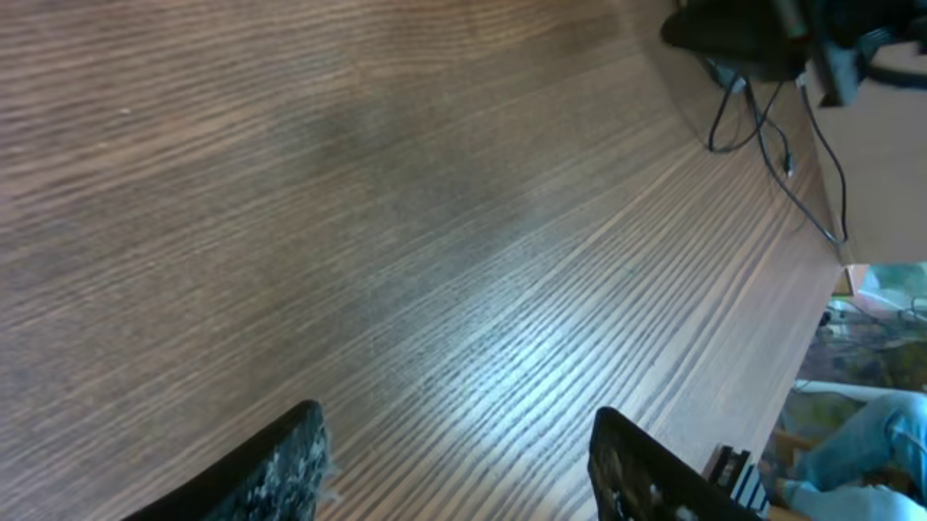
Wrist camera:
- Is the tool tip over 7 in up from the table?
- no
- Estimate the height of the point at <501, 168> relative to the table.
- approx. 0.0 in
